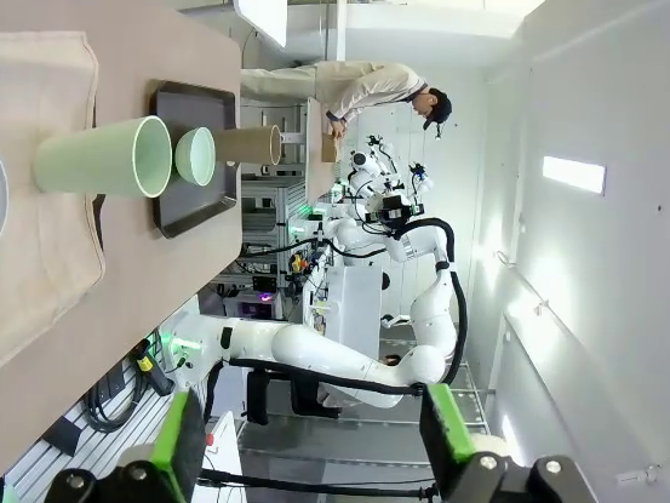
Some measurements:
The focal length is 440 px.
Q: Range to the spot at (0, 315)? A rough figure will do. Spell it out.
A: thirty-seven centimetres
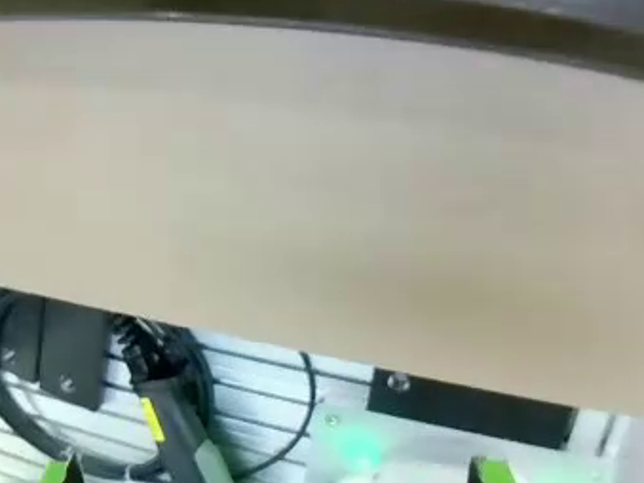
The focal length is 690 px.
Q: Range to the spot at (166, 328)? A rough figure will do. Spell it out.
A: fifty-two centimetres
